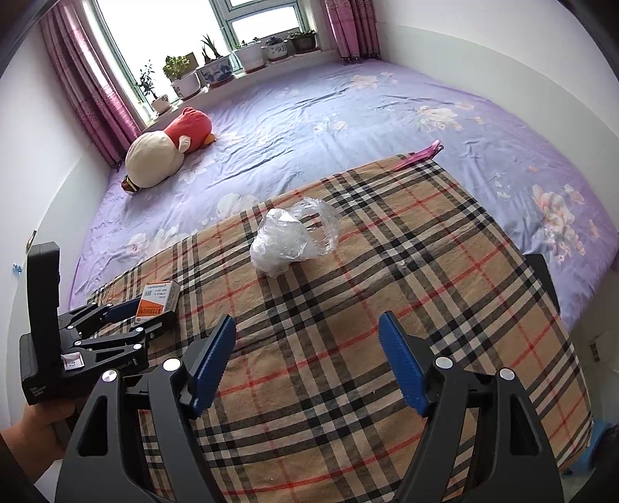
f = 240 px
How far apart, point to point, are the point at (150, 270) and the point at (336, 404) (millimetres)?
~272 mm
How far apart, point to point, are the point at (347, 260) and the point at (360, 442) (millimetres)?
~144 mm
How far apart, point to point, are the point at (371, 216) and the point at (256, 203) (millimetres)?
~500 mm
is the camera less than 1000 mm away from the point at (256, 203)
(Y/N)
Y
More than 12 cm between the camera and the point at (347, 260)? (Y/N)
Y
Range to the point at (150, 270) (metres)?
0.263 m or so.
